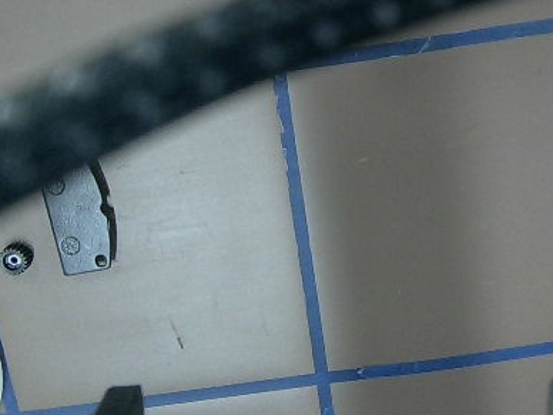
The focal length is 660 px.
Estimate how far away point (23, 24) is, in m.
0.453
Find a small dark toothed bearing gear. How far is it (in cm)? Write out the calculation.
Position in the image: (16, 257)
Edge pixels: (4, 270), (29, 246)
Apparent span = √((29 − 4)² + (270 − 246)²) = 35 px
Actual span ≈ 2.4 cm
Depth = focal length × actual span / apparent span = 660 × 2.4 / 35 = 45.3 cm
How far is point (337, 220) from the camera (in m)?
0.481
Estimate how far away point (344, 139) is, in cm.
46.9
